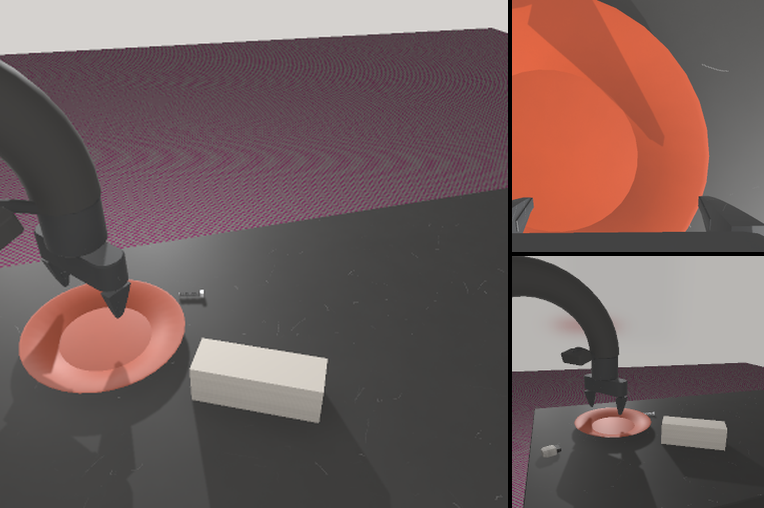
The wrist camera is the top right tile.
Find the distance between the plate near (541, 118) and the camera. Use centimeters. Return JSON. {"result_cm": 16.7}
Find the depth of the surface at (692, 65). Use centimeters. Return JSON. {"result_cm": 16.5}
Camera-to-surface at (563, 205) range? Use centimeters. Return JSON. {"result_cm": 18.3}
